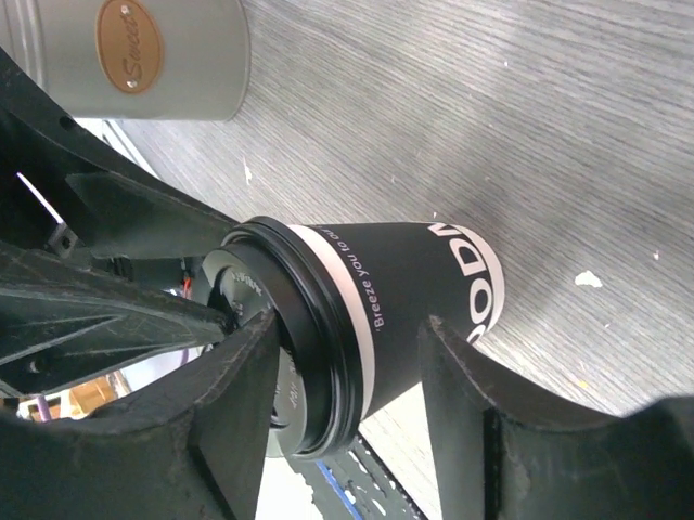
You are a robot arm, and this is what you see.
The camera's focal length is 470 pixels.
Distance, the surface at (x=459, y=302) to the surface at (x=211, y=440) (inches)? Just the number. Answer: 4.9
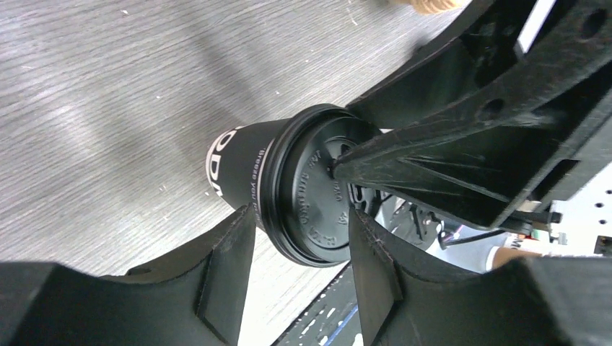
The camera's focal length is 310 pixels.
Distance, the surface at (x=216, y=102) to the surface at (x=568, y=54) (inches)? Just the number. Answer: 8.2
